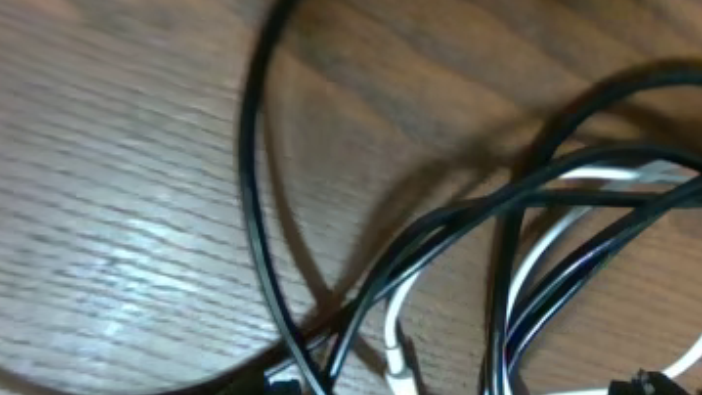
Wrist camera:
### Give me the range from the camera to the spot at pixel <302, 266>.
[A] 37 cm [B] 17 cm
[B]

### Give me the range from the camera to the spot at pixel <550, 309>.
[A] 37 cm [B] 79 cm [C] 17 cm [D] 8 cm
[C]

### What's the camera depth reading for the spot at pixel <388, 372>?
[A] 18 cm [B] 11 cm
[A]

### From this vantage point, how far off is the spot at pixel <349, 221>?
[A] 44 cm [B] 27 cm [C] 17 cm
[C]

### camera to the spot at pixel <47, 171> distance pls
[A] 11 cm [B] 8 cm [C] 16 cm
[C]

